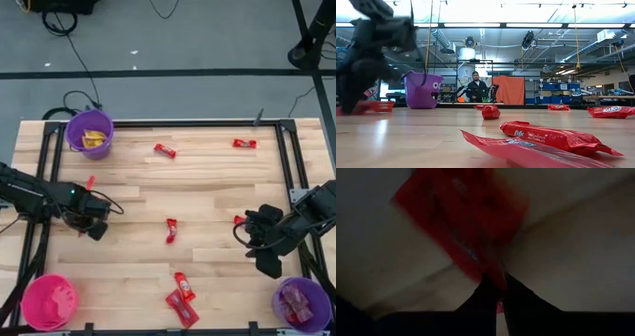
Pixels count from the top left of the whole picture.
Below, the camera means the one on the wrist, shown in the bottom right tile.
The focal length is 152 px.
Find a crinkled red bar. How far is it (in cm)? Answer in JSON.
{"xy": [469, 214], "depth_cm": 8.7}
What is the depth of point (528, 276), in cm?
11.4
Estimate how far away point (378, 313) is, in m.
0.13
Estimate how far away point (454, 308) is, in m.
0.13
